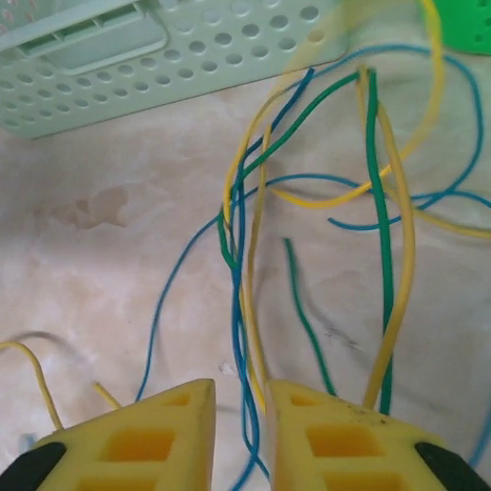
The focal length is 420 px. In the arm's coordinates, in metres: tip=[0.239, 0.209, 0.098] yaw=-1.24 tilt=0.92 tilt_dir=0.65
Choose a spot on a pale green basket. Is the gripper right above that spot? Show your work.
Pale green basket: at (113, 49)
Where the gripper would land: (323, 407)
Gap right in the image ≈ -0.082 m
Gap up in the image ≈ 0.173 m
Image right, in the arm's axes = (cos(yaw), sin(yaw)) = (cos(-1.24), sin(-1.24)) = (0.325, -0.946)
Image up, in the arm's axes = (-sin(yaw), cos(yaw)) = (0.946, 0.325)
Move = gap right × image right + gap up × image up = -0.082 × (0.325, -0.946) + 0.173 × (0.946, 0.325) = (0.137, 0.134) m
Target = tip + move = (0.239, 0.209) + (0.137, 0.134) = (0.376, 0.343) m
Length of the move = √(0.137² + 0.134²) = 0.192 m
Lined up (within 0.02 m)? 0.192 ≥ 0.02, so no
